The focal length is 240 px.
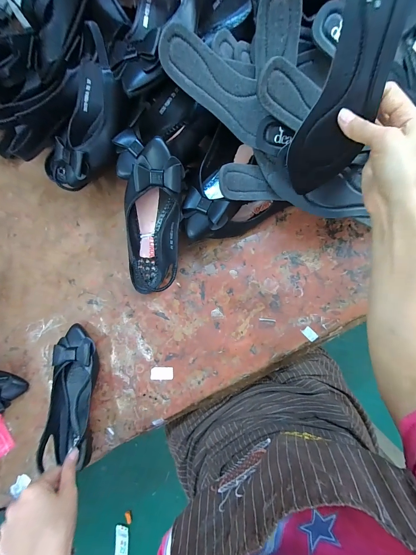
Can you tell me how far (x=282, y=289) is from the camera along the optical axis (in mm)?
428

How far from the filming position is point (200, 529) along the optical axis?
248 mm

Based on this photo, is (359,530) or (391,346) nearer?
(359,530)

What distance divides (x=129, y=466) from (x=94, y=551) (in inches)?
12.76

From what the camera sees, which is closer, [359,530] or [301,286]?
[359,530]

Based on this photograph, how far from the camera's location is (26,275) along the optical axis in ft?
1.646

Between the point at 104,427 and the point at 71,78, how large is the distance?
580 millimetres

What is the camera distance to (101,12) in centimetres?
36.7

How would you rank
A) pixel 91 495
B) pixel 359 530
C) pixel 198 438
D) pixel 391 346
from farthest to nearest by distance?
pixel 91 495, pixel 198 438, pixel 391 346, pixel 359 530

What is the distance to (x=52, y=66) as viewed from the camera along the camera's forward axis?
0.378m

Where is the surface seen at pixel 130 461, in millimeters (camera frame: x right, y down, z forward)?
(-369, 870, 1160)

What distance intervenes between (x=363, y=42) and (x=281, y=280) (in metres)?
0.301

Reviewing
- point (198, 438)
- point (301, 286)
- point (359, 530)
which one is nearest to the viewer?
point (359, 530)

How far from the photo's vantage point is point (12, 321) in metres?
0.495

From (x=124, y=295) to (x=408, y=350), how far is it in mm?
433

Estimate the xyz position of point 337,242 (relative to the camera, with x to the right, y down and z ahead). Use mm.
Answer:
(225, -61, 424)

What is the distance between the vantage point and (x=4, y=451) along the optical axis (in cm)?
47.1

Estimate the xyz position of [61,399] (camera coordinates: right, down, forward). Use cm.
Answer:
(-26.3, 21.9, 43.7)

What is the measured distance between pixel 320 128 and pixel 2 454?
752 millimetres

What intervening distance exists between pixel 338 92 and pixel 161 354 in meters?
0.438

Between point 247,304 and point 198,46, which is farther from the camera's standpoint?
point 247,304

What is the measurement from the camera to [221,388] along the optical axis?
1.387ft

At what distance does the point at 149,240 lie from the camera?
0.425 meters
